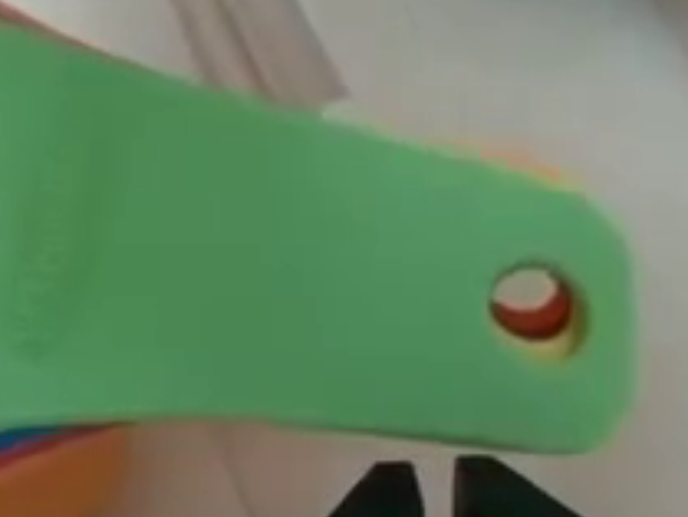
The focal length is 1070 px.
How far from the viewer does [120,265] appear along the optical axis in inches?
4.24

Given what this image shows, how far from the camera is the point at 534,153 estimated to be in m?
0.186

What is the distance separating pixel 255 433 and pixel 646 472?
6.1 centimetres

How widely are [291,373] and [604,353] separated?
3.5 centimetres

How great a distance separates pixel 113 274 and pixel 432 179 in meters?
0.036

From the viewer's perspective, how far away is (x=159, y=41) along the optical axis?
20.2 centimetres

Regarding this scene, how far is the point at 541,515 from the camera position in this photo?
8.9cm

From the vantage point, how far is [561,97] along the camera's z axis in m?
0.190

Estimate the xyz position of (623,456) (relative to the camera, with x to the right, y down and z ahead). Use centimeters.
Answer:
(4.3, 3.0, 16.2)

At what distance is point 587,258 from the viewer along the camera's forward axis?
4.71 inches

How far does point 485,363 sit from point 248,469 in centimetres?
6.5

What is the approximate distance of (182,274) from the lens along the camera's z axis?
4.28 inches

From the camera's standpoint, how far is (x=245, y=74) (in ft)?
0.647

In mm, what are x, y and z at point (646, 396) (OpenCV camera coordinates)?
(47, 22, 166)

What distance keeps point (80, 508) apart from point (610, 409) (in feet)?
0.257

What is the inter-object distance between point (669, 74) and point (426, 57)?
43 millimetres

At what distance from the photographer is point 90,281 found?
0.106 m

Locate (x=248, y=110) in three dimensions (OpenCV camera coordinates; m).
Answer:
(-0.010, -0.016, 0.116)
